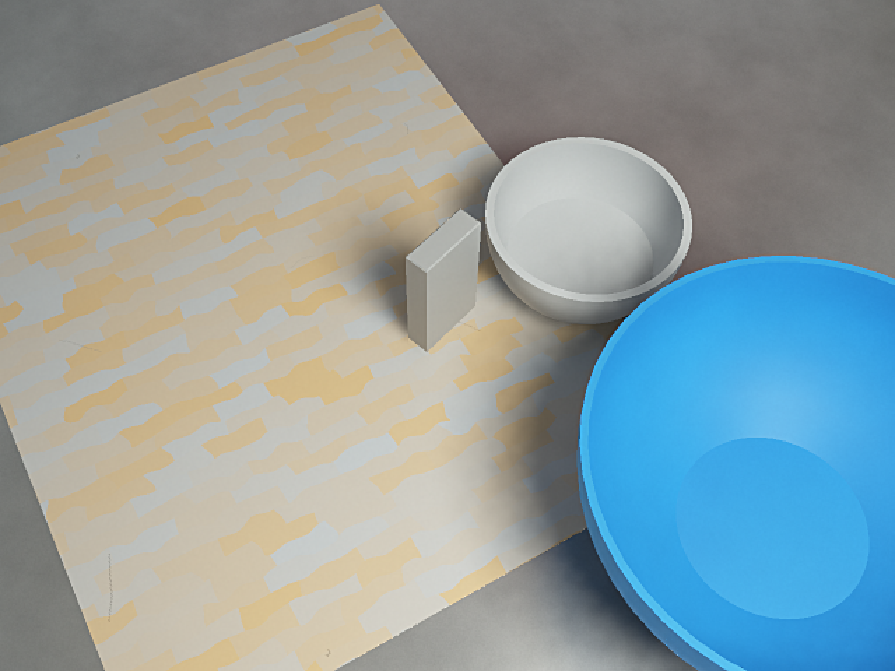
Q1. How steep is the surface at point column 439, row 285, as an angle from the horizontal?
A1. about 90°

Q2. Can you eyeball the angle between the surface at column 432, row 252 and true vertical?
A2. about 89°

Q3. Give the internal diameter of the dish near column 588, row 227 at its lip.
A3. about 10.0 centimetres

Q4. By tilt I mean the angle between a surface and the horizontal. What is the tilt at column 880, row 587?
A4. about 31°

